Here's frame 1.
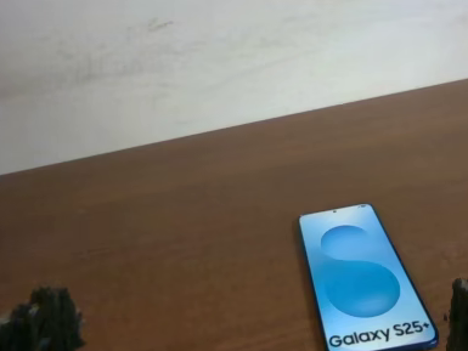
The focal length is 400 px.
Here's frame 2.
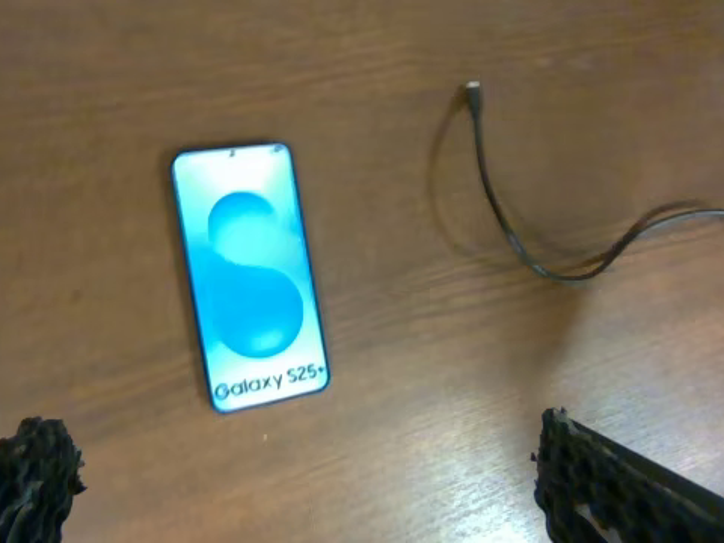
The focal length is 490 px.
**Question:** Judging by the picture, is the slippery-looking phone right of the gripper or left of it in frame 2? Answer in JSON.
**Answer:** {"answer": "left"}

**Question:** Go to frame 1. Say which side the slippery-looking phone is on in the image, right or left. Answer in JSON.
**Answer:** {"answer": "right"}

